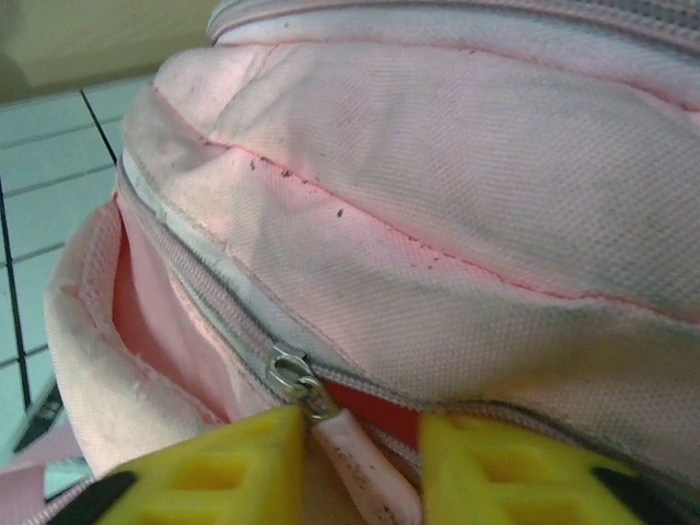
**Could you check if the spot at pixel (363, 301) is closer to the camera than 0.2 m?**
Yes

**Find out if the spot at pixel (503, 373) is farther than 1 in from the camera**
Yes

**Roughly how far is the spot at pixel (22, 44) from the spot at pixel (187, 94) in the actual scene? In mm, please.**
Around 599 mm

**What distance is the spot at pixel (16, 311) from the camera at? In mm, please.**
Around 292 mm

